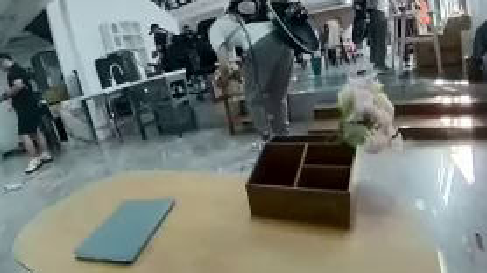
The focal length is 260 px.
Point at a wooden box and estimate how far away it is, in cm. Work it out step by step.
Location: (302, 179)
Endpoints: (250, 173), (351, 186)
Apparent span = sqrt((351 - 250)^2 + (186 - 173)^2) = 102 px
True span ≈ 19.3 cm
Depth = focal length * true span / apparent span = 260 * 19.3 / 102 = 49.2 cm
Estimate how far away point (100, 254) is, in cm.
48.1
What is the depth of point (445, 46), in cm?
225.4
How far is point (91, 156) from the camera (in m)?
3.323
